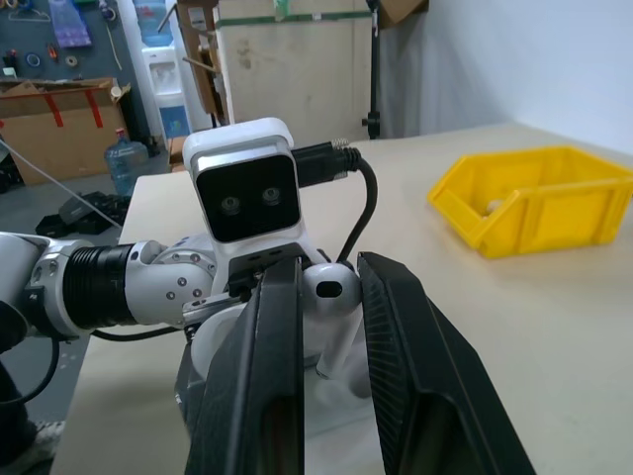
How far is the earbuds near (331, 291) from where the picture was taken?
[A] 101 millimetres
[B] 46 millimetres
[A]
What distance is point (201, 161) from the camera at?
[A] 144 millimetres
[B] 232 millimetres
[A]
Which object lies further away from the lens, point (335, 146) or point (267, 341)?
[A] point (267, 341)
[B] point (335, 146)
[B]
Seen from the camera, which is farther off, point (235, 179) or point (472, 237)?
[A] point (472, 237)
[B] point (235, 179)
[A]
